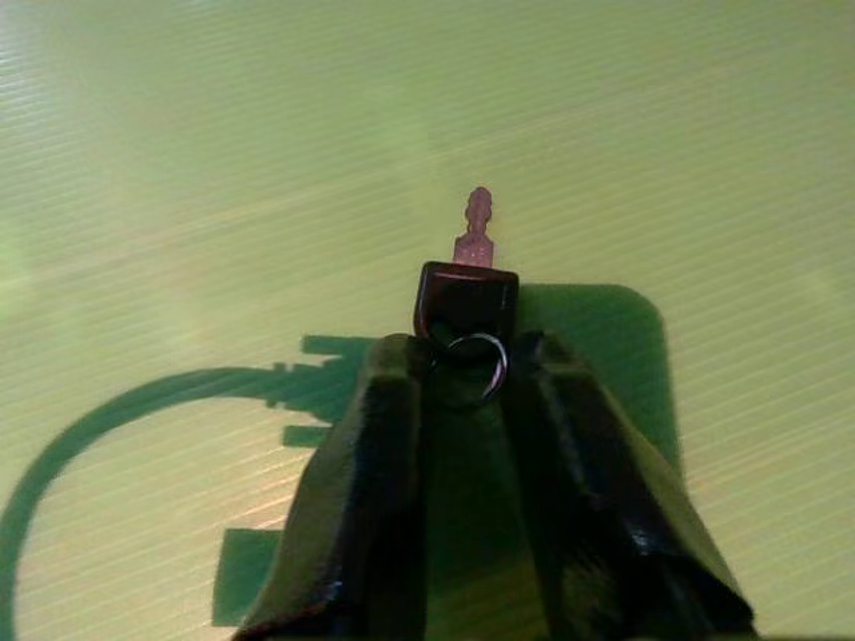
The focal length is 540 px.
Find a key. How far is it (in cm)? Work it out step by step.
Location: (468, 297)
Endpoints: (463, 335), (477, 189)
Span in pixels = sqrt((477 - 463)^2 + (335 - 189)^2) = 147 px
Physical span ≈ 3.3 cm
Distance = focal length * physical span / span in pixels = 540 * 3.3 / 147 = 12.1 cm
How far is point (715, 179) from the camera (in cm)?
12.7
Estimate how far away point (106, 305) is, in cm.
11.3
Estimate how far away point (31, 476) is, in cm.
10.1
